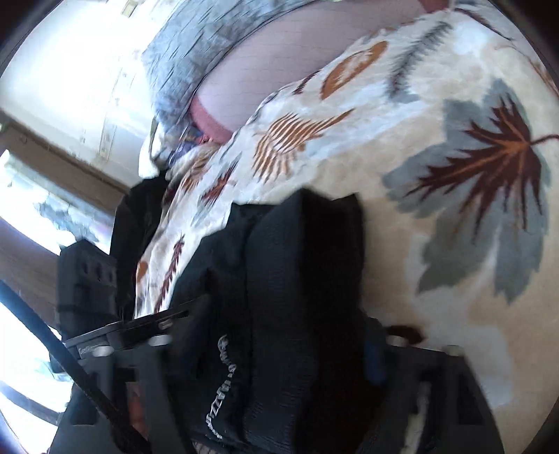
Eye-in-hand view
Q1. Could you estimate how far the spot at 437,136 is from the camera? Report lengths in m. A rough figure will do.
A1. approximately 0.11 m

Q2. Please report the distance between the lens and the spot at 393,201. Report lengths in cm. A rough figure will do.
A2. approximately 12 cm

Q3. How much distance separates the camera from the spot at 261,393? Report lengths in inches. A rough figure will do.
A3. approximately 3 in

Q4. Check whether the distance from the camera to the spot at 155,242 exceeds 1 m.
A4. no

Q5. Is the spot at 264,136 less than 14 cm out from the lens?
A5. no

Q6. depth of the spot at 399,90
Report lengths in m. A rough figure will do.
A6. approximately 0.14 m

